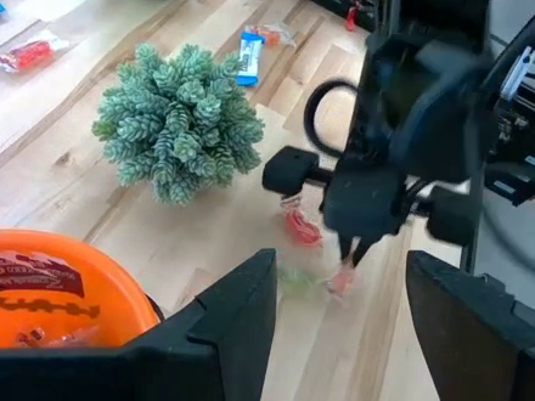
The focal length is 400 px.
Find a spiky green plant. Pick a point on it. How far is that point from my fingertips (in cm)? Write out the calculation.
Where the fingertips would meet: at (344, 267), depth ≈ 11.0 cm
Spiky green plant: at (178, 126), depth ≈ 30.8 cm
Forward = object depth − fingertip depth = 30.8 − 11.0 = 19.8 cm
Right of the fingertips ≈ -11.1 cm
Down from the fingertips ≈ -7.5 cm
Total distance = √(forward² + right² + down²) = √(19.8² + (-11.1)² + (-7.5)²) = 23.9 cm
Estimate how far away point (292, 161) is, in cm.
36.5
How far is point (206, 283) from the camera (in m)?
0.376
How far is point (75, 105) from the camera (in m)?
0.430
